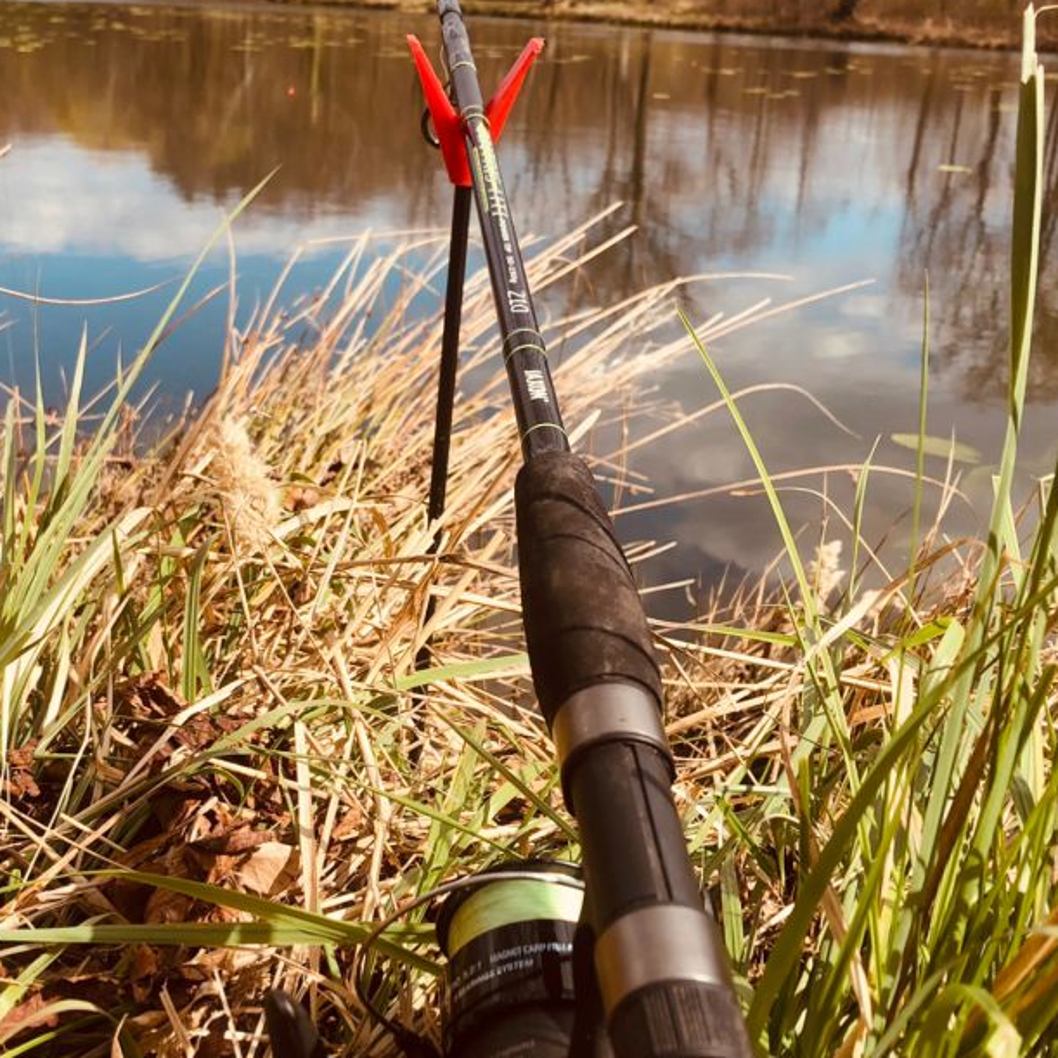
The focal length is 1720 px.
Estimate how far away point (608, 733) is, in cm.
71.0
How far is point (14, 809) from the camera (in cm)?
97.4
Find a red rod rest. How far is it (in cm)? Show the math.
Position in the image: (454, 120)
Edge pixels: (437, 139), (534, 37)
Size in pixels = √((534 - 437)² + (139 - 37)²) = 141 px
Actual size ≈ 8.5 cm
Depth = focal length × actual size / size in pixels = 1720 × 8.5 / 141 = 103.7 cm
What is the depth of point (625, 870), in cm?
68.3
